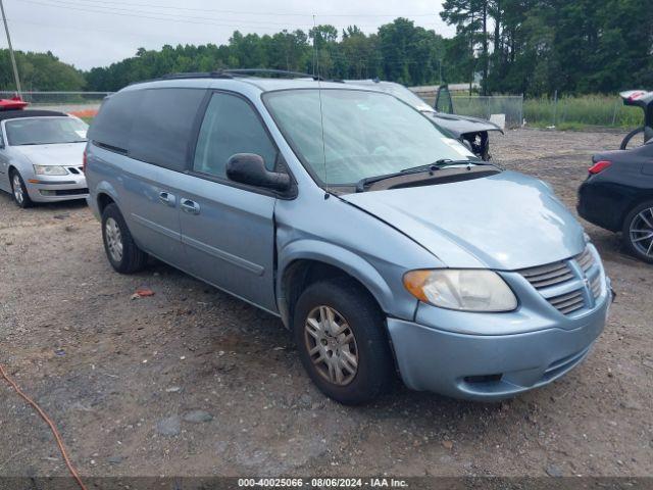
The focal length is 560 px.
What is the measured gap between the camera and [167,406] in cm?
340

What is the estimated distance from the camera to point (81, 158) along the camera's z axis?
959 cm

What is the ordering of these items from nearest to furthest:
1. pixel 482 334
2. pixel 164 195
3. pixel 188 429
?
pixel 482 334, pixel 188 429, pixel 164 195

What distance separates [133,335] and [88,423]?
47.5 inches

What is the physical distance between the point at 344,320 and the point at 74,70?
64.5m

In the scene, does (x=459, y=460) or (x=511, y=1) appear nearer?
(x=459, y=460)

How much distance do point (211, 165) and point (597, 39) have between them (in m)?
53.3

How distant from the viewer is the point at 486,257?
2.77m

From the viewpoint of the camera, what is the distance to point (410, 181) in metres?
3.41

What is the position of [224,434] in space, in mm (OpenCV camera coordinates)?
(-561, 1045, 3113)

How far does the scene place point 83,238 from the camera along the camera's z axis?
24.7 ft

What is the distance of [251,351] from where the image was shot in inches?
159

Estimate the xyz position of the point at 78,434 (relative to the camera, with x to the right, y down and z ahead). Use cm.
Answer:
(-139, 106, 315)

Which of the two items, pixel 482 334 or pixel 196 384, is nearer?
pixel 482 334

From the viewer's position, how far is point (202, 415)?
3.29m

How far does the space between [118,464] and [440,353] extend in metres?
1.73

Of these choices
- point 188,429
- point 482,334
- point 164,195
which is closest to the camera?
point 482,334

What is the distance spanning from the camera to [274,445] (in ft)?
9.85

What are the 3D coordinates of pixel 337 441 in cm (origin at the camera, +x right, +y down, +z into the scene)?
(6, 105, 301)

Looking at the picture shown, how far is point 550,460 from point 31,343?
12.2 ft

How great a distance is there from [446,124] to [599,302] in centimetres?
611

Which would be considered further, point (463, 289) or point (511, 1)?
point (511, 1)

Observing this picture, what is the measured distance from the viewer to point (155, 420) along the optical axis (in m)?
3.26
